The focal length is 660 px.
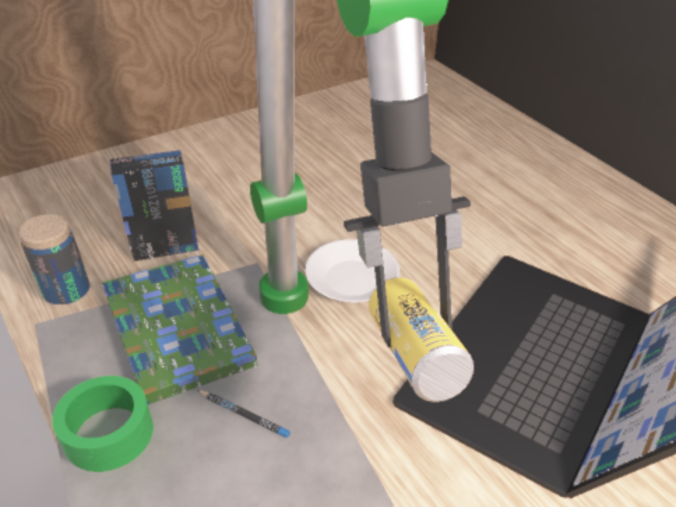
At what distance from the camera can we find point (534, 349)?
89.8cm

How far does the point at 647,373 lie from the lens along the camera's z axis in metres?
0.791

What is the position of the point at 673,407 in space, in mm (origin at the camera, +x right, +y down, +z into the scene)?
(350, 160, 663)

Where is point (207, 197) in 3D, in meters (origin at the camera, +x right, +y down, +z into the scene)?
(-0.228, -0.097, 1.179)

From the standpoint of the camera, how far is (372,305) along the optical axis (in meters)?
0.619

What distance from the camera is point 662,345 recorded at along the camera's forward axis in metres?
0.817

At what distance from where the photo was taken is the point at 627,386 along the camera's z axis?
81.5 centimetres

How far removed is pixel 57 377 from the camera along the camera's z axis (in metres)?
0.869

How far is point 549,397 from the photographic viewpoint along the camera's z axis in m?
0.837

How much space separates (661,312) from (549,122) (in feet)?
1.923

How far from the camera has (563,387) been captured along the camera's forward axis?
84.8 centimetres

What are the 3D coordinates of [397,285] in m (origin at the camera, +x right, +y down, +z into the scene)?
(0.055, 0.030, 0.609)

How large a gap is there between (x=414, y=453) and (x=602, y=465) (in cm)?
21.7

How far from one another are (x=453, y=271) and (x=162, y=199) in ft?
1.491

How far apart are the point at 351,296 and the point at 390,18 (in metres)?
0.584

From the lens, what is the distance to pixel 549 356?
889 mm
